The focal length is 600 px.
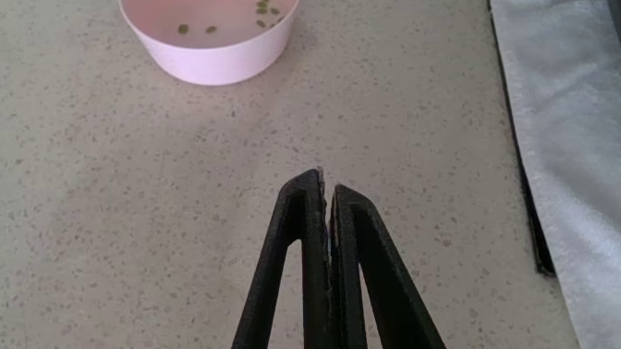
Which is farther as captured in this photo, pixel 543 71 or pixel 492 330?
pixel 543 71

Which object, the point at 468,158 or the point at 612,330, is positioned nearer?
the point at 612,330

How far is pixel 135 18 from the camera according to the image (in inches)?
16.14

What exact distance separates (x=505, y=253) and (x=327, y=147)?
0.413 ft

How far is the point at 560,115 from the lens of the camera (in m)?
0.40

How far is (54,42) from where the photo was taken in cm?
44.1

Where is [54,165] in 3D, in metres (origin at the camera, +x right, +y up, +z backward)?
(-0.165, 0.006, -0.376)

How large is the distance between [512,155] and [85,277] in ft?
0.89

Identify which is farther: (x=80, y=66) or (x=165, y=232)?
(x=80, y=66)

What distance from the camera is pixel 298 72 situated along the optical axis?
1.413ft

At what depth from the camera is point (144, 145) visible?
38.9 cm

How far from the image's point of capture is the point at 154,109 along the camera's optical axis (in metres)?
0.41

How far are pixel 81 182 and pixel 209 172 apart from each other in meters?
0.08

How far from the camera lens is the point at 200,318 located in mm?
321

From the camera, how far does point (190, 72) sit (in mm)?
396

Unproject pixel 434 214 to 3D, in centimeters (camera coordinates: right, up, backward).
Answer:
(7.3, -2.5, -36.5)

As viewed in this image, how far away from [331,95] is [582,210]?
17.2cm

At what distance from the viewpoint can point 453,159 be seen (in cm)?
39.0

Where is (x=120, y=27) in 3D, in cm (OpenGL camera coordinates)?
(-14.3, 11.0, -45.2)

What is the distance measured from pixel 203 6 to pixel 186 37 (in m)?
0.03

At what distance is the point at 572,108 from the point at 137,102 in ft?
0.94
